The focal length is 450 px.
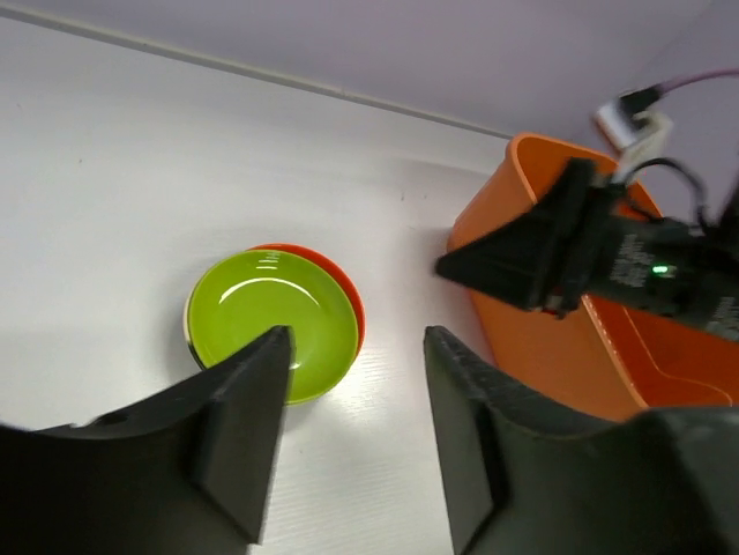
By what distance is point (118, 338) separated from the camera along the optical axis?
1.194 feet

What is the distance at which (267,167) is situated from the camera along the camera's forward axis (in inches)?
21.43

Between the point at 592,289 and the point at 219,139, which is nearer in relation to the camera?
the point at 592,289

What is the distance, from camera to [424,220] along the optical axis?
62.7 cm

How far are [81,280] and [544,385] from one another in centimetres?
44.5

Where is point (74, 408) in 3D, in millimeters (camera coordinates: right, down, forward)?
(-217, 90, 325)

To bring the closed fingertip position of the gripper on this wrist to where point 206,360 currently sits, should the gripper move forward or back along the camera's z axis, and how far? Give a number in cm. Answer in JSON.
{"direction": "forward", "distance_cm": 20.5}

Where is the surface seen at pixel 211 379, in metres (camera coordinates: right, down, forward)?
(-0.034, 0.020, 0.096)

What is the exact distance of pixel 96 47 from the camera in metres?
0.523

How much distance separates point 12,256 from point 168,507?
15.70 inches

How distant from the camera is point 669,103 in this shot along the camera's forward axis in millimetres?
795

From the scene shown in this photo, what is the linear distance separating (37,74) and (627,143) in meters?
0.556

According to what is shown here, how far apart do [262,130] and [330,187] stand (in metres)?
0.115

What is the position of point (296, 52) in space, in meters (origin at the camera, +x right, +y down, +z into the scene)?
(-0.111, -0.335, 0.650)

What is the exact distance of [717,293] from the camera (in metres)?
0.245

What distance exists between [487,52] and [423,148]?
0.194 meters

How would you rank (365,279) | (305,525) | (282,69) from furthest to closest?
(282,69)
(365,279)
(305,525)

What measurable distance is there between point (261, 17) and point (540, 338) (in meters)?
0.534

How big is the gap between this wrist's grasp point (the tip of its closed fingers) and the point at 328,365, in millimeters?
265

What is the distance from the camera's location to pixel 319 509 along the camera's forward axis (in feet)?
1.194

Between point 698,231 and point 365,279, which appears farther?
point 365,279

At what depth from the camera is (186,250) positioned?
0.435 metres

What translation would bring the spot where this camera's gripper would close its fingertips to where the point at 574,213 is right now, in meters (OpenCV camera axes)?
(0.126, -0.058, 0.118)

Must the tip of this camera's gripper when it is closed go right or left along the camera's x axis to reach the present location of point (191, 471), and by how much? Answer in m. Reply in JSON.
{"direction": "left", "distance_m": 0.023}

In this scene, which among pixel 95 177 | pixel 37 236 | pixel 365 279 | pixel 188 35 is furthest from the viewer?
pixel 188 35

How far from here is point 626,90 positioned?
86.5cm
